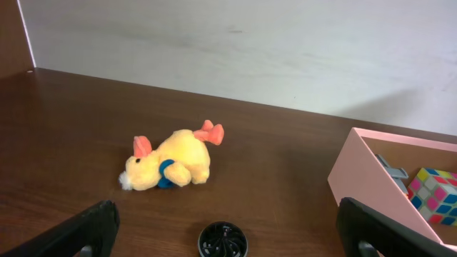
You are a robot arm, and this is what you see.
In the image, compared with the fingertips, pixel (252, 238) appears lower.
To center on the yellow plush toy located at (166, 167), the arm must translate left.
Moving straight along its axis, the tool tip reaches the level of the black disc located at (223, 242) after 9 cm.
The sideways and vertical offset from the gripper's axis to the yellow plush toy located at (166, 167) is 8 cm left and 10 cm down.
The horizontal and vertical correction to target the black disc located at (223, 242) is 1 cm left and 13 cm down.
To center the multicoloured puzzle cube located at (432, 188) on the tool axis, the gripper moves 29 cm right and 15 cm down.
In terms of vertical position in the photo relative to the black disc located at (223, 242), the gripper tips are further up.
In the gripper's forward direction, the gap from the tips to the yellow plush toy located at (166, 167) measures 17 cm.
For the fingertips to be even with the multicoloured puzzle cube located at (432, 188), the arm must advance 19 cm.
